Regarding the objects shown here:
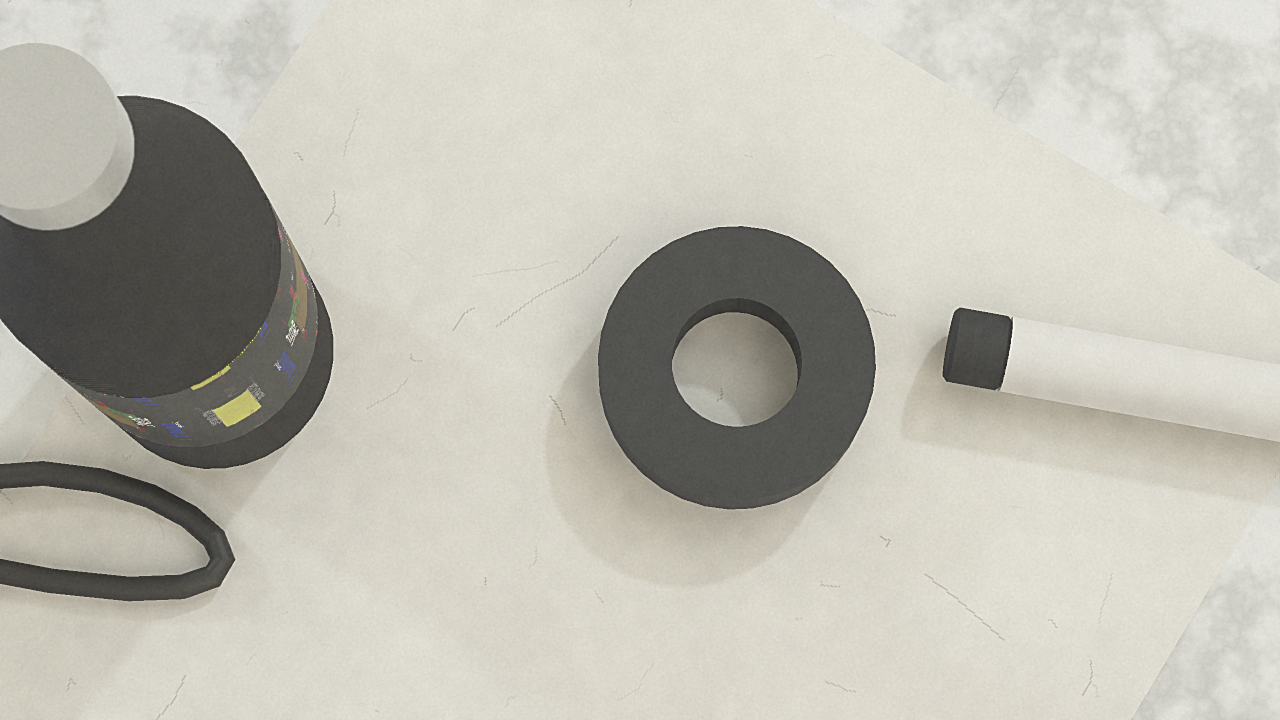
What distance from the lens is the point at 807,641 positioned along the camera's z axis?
73.5cm

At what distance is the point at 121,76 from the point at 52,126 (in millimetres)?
244

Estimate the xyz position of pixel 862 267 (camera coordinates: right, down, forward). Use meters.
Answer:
(0.056, -0.023, 0.750)

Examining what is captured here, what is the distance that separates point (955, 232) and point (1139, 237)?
0.047 meters

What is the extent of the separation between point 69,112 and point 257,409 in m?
0.176

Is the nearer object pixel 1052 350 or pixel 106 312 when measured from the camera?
pixel 106 312

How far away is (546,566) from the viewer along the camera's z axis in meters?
0.737

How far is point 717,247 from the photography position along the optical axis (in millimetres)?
732

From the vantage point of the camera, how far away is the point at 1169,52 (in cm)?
76.0

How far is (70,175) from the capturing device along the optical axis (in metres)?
0.517

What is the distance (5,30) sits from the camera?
760mm

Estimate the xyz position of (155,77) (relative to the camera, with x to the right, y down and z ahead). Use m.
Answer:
(-0.124, -0.072, 0.758)

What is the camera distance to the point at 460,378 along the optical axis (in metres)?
0.745

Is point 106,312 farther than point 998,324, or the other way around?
point 998,324

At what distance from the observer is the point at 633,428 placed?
724 millimetres

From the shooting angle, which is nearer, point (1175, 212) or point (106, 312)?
point (106, 312)

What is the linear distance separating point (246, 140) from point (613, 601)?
150 millimetres

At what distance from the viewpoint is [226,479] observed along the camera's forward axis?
2.430 ft

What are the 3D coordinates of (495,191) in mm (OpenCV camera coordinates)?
(-37, -43, 753)

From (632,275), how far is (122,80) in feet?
0.469
